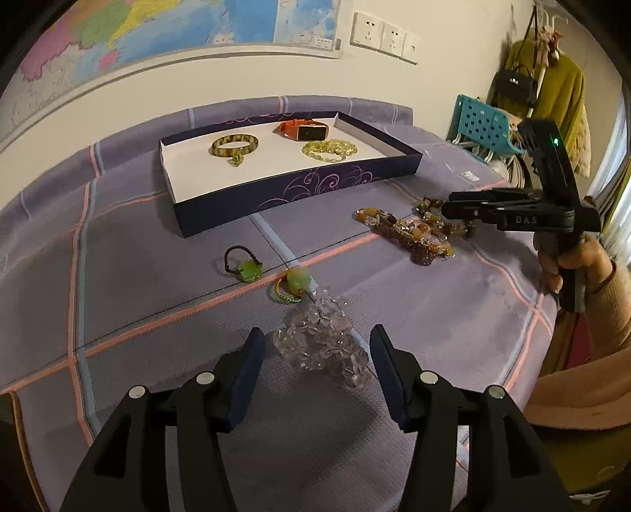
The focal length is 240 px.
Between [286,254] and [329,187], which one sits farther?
[329,187]

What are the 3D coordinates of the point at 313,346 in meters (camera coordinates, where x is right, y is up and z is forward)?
(-0.001, -0.041, 0.129)

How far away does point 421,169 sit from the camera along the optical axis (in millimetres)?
307

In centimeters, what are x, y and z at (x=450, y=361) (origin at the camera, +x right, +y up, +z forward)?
(8.5, -5.6, 12.8)

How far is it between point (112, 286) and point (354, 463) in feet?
0.616

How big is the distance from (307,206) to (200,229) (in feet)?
0.307

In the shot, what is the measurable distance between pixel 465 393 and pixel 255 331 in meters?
0.094

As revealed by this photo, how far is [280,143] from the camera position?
11.57 inches

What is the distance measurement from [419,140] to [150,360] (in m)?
0.538

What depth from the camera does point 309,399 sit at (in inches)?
4.29

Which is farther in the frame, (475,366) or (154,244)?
(154,244)

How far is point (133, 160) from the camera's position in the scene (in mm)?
247

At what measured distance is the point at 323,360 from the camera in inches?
4.87

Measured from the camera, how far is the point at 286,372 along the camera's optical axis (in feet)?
0.384

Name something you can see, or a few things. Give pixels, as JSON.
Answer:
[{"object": "clear bead bracelet", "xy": [322, 343]}]

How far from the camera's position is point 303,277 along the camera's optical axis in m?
0.155

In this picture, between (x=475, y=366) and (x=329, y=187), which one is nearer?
(x=475, y=366)

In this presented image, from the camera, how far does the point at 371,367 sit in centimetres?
12.4
